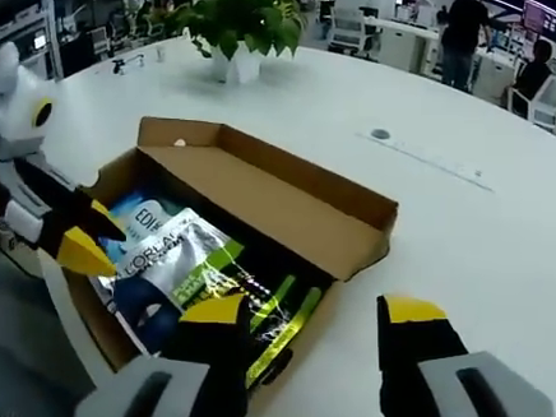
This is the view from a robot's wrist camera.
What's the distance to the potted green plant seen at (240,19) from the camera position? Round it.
~54cm

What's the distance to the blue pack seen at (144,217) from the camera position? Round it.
~29cm

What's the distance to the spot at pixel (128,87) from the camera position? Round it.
~77cm

